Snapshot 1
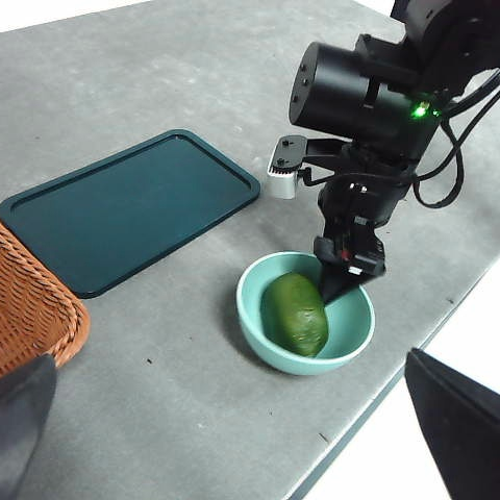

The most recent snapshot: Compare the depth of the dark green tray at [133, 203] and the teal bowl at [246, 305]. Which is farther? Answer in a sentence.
My answer is the dark green tray.

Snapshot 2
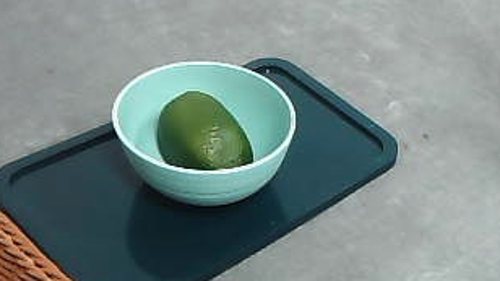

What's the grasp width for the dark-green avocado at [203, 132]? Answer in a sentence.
I'd say 59 millimeters.

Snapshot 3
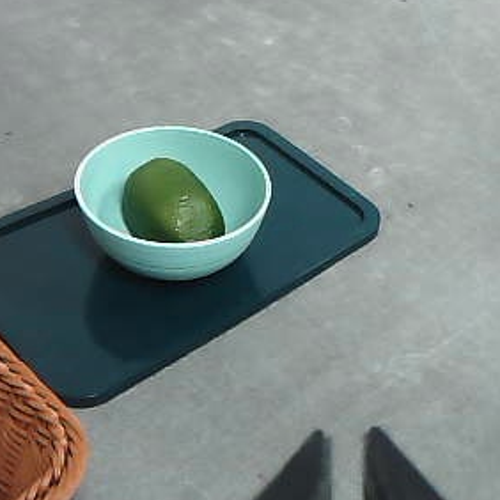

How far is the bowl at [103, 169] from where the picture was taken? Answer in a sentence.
The bowl at [103, 169] sits about 532 millimeters away.

